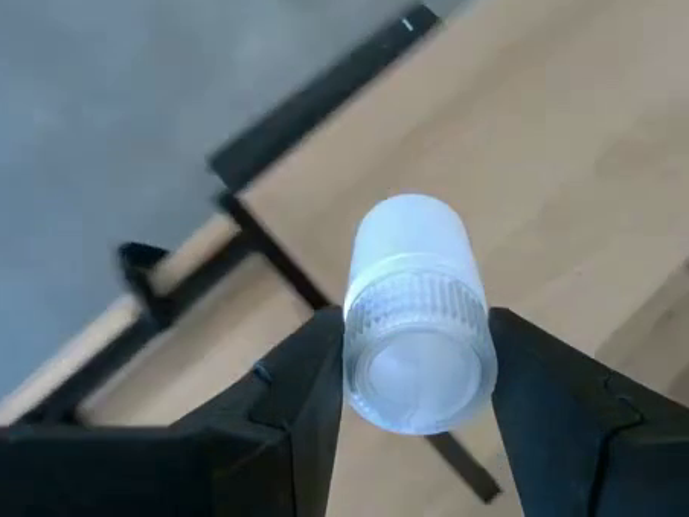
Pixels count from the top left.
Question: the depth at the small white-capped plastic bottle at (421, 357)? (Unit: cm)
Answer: 9.2 centimetres

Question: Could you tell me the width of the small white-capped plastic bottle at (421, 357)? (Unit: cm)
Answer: 2.8 centimetres

